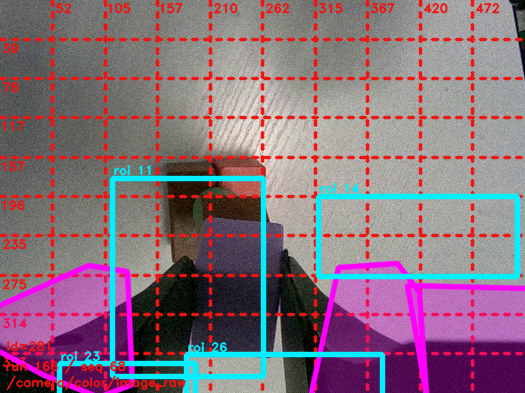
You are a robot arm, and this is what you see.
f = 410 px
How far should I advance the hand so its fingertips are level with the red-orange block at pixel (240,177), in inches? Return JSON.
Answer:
{"result_in": 3.8}
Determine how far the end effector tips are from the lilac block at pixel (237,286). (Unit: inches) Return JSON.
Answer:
{"result_in": 0.5}
